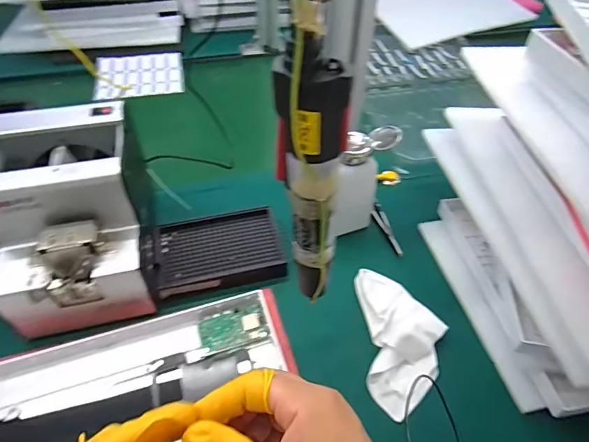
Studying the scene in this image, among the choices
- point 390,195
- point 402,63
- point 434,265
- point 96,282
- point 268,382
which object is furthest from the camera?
point 402,63

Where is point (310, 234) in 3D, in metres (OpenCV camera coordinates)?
(0.012, 0.010, 0.303)

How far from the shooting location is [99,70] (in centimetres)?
77.1

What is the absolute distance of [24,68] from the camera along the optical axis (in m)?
0.778

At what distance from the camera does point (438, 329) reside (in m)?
0.410

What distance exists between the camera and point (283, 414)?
227 mm

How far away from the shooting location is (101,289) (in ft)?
1.265

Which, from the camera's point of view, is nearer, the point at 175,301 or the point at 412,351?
the point at 412,351

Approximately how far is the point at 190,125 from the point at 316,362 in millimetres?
538

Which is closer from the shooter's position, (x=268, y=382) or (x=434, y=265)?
(x=268, y=382)

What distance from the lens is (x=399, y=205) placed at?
21.25 inches

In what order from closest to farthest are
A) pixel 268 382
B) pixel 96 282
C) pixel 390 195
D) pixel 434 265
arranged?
1. pixel 268 382
2. pixel 96 282
3. pixel 434 265
4. pixel 390 195

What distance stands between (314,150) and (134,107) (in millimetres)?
584

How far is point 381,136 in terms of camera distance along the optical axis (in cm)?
43.6

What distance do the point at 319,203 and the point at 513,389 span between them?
0.268 m

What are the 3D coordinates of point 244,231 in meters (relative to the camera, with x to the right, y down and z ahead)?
(-0.057, 0.012, 0.487)

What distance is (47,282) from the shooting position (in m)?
0.371

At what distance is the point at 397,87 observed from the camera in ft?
2.424

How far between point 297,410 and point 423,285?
272mm

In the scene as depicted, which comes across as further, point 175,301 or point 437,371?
point 175,301

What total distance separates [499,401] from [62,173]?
17.16 inches

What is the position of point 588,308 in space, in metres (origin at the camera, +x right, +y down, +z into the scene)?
(0.226, 0.066, 0.317)

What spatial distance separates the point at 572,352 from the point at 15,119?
0.531m
